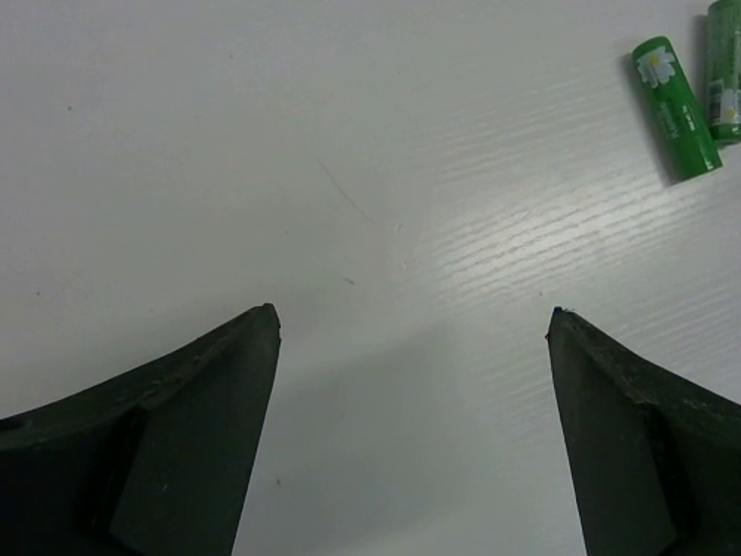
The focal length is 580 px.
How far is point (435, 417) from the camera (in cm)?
26.1
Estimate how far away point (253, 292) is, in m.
0.259
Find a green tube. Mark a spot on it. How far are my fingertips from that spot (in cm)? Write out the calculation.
Where the fingertips would meet: at (412, 320), depth: about 14.9 cm
Green tube: at (692, 150), depth: about 27.0 cm
Forward = object depth - fingertip depth = 27.0 - 14.9 = 12.1 cm
Right of the fingertips: about 12.5 cm
Down from the fingertips: about -6.4 cm
Total distance = sqrt(forward^2 + right^2 + down^2) = sqrt(12.1^2 + 12.5^2 + (-6.4)^2) = 18.5 cm
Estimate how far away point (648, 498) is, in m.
0.081
